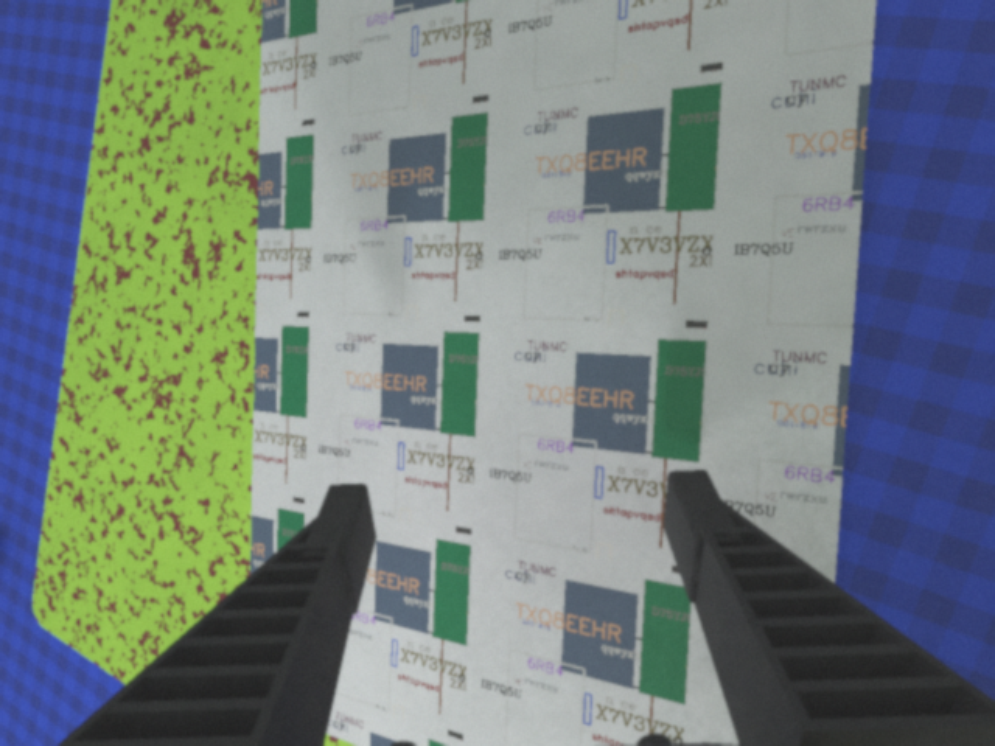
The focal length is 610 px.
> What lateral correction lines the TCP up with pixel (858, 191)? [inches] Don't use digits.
Four inches to the right
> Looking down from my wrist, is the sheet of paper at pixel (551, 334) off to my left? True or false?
False
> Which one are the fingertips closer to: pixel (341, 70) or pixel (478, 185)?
Pixel (478, 185)
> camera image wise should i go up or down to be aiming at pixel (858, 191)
Up
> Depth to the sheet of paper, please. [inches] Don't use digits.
Eight inches
